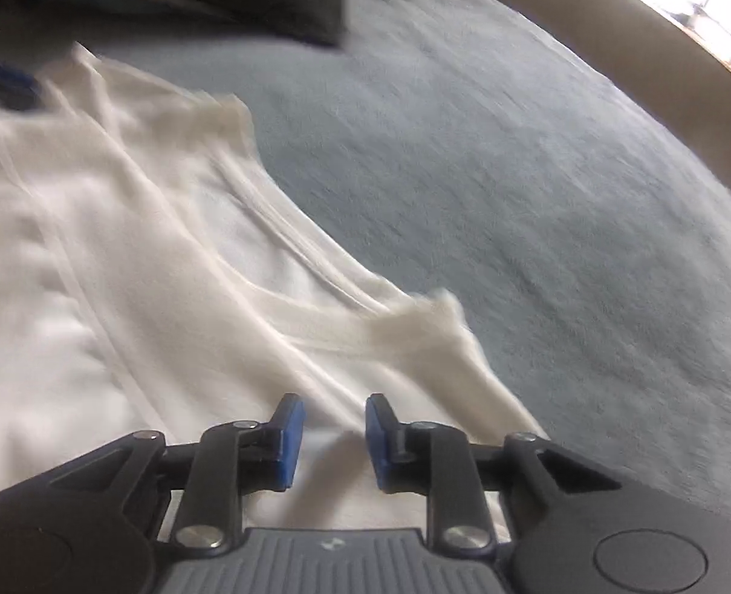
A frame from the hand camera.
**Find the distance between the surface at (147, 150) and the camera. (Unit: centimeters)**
24.2 centimeters

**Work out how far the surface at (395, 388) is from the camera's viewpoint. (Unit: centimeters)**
18.2 centimeters

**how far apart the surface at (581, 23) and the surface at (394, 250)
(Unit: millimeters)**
1368 millimeters

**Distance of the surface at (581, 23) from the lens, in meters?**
1.110 meters

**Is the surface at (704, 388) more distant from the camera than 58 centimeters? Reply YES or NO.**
NO

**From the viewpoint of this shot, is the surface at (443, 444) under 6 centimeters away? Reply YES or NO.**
NO

